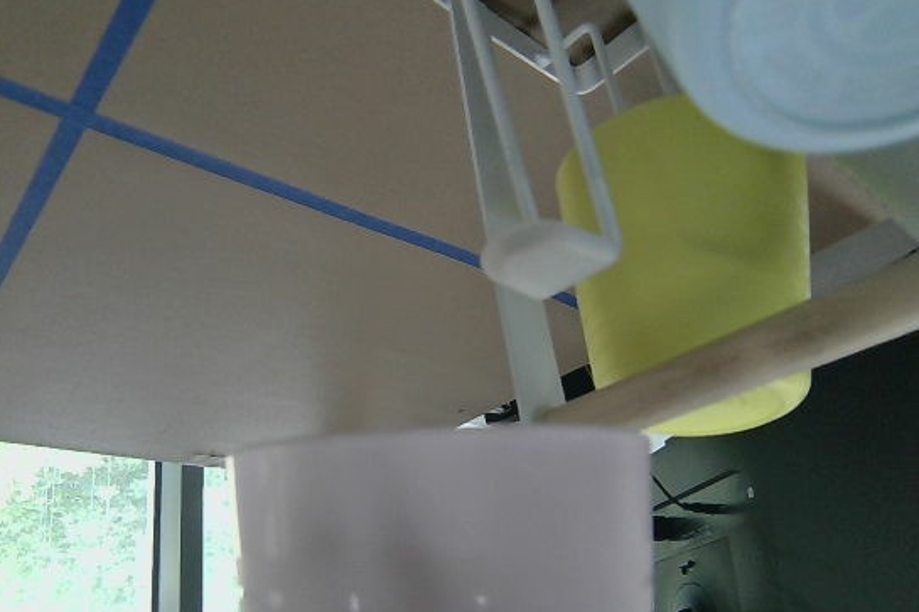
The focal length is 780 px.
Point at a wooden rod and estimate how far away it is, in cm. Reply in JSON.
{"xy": [872, 311], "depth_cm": 14.8}
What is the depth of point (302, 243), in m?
0.412
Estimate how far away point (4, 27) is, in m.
0.273
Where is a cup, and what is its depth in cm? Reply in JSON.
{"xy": [449, 584], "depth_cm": 9.2}
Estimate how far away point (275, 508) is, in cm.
10.0
